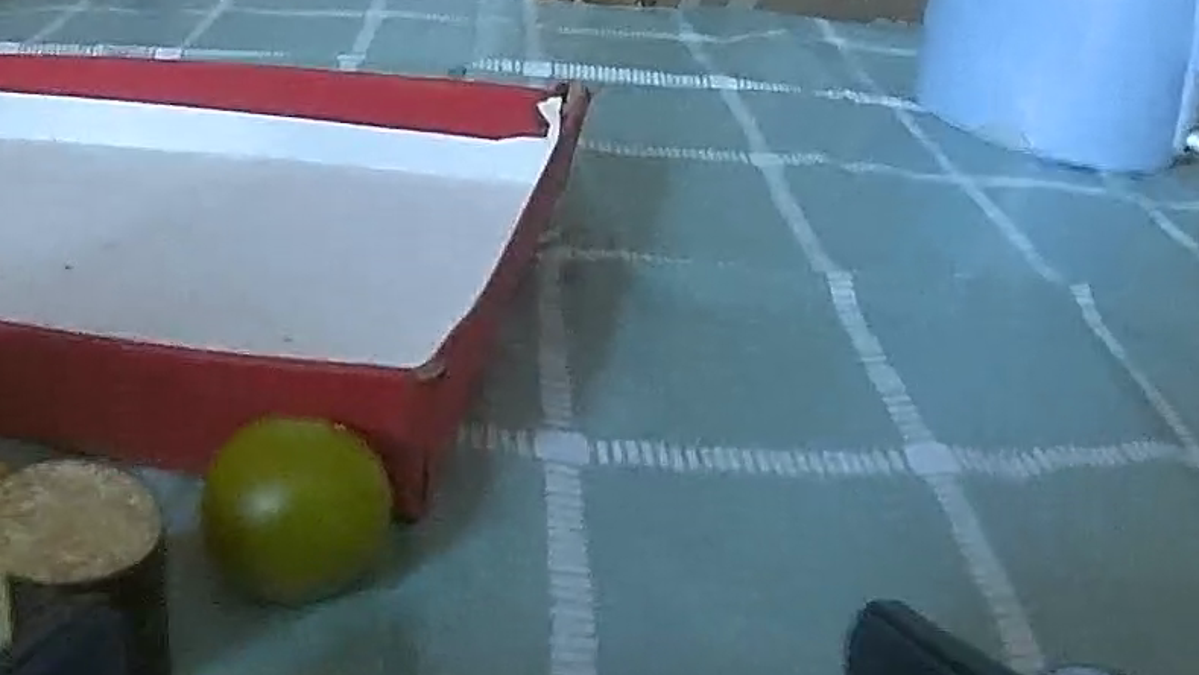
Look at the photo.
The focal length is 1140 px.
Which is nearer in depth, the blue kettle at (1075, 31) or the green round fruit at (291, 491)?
The green round fruit.
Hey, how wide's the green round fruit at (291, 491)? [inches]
1.4in.
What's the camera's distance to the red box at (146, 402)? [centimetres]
23.1cm.
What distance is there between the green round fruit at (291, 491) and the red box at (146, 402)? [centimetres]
5.3cm.
